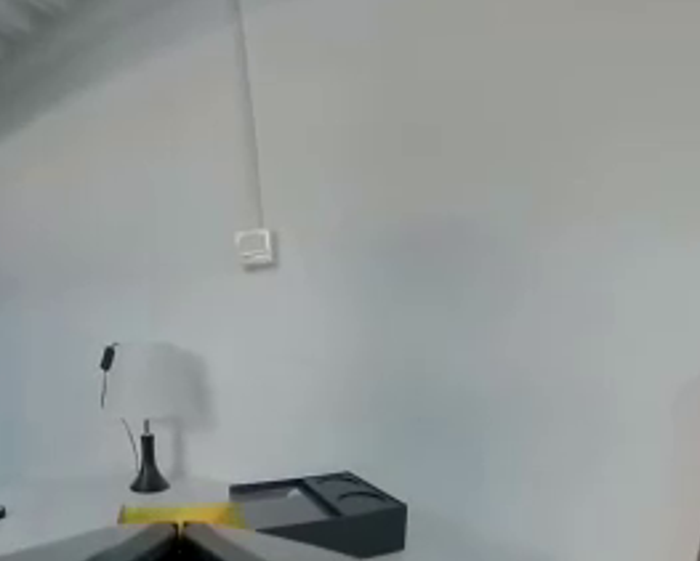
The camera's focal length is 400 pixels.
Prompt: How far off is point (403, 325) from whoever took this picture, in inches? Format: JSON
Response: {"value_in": 35.9}

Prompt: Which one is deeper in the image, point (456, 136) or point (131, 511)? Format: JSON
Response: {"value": "point (456, 136)"}

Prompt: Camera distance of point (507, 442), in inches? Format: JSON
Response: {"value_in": 33.2}

